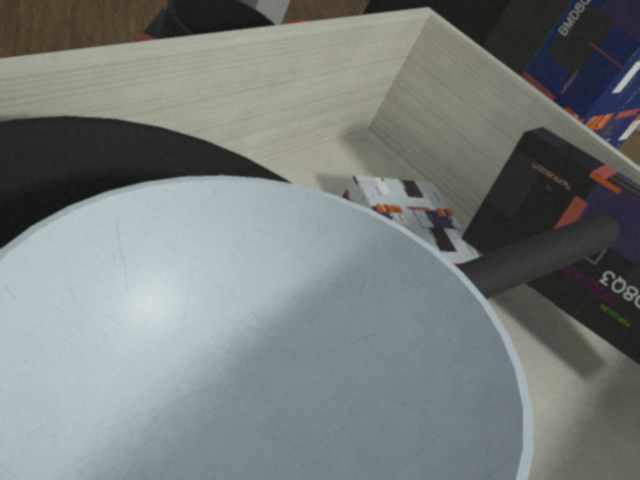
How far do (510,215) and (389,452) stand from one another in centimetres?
26.1

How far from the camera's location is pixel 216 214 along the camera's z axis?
273 mm

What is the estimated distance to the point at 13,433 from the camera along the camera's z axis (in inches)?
8.40

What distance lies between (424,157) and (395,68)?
7.8cm

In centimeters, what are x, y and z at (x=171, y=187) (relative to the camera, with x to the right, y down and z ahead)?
(-5.7, -2.0, 25.9)

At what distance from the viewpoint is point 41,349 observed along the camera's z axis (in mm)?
235

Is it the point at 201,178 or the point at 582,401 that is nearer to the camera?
the point at 201,178

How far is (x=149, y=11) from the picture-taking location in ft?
6.835

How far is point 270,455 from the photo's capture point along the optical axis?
0.250m

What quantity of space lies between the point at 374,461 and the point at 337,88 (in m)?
0.325

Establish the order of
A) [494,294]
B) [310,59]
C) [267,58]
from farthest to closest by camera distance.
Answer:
[310,59], [267,58], [494,294]

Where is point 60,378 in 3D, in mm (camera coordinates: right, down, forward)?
(-91, 49, 239)

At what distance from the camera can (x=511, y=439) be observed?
203 mm

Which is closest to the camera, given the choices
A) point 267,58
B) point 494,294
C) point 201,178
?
point 201,178

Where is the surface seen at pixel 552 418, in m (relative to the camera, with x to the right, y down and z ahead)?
(0.150, 0.115, 0.439)

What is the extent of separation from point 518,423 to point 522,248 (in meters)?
0.174

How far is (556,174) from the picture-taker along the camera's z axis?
44.3 cm

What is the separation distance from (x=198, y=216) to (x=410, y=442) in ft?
0.388

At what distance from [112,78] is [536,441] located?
0.321 meters

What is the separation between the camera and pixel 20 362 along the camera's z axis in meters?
0.225

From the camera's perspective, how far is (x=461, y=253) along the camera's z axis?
0.480m

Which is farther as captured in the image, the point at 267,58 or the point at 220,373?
the point at 267,58
